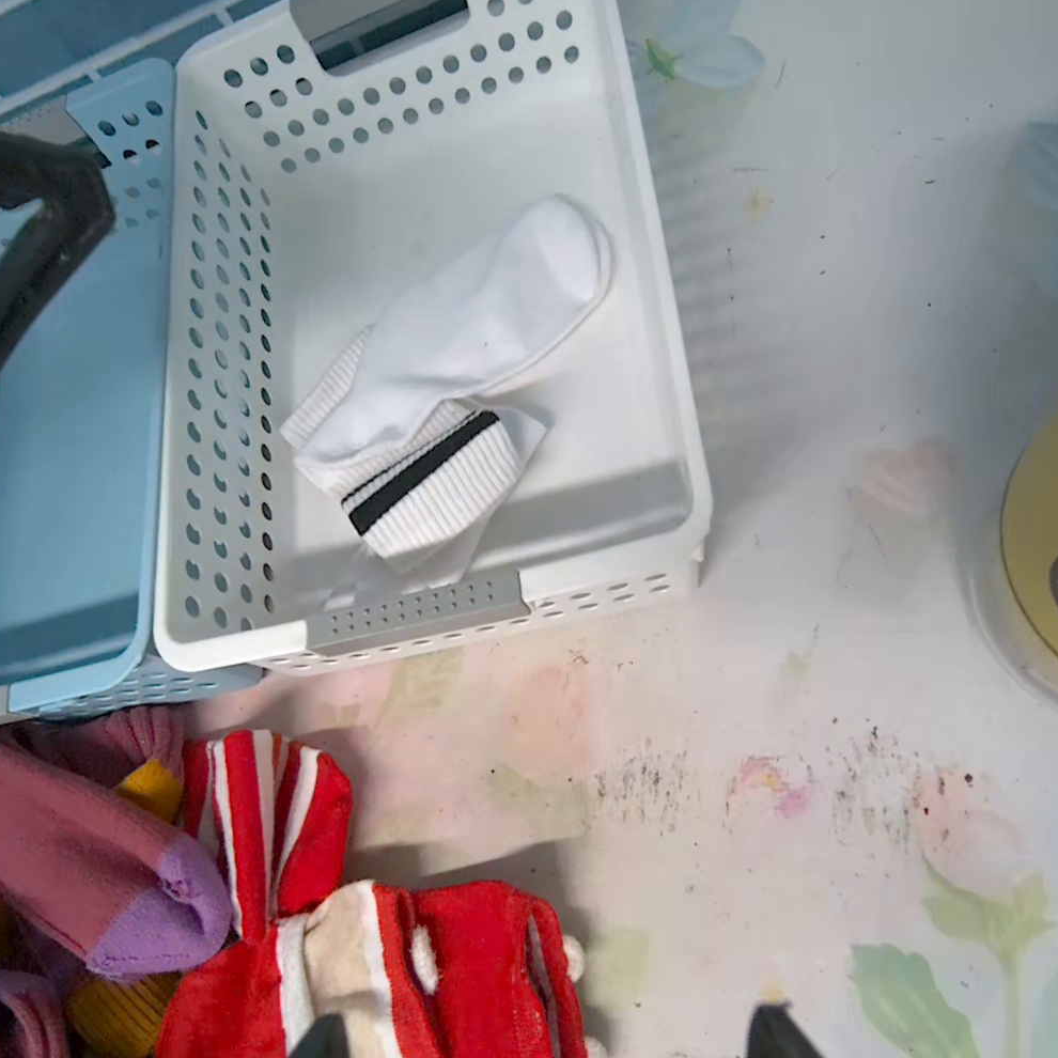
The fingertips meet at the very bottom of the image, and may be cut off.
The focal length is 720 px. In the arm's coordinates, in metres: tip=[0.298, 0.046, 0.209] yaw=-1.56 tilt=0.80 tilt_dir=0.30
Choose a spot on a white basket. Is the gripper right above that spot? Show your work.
White basket: pixel (353, 170)
Where the gripper would land: (681, 924)
Offset right in the image ≈ -0.163 m
Offset up in the image ≈ 0.373 m
Image right, in the arm's axes = (cos(yaw), sin(yaw)) = (cos(-1.56), sin(-1.56)) = (0.011, -1.000)
Image up, in the arm's axes = (-sin(yaw), cos(yaw)) = (1.000, 0.011)
Move = offset right × image right + offset up × image up = -0.163 × (0.011, -1.000) + 0.373 × (1.000, 0.011) = (0.371, 0.167) m
New position = tip + move = (0.298, 0.046) + (0.371, 0.167) = (0.669, 0.213) m
Length of the move = √(0.371² + 0.167²) = 0.407 m
Lined up (within 0.02 m)? 0.407 ≥ 0.02, so no
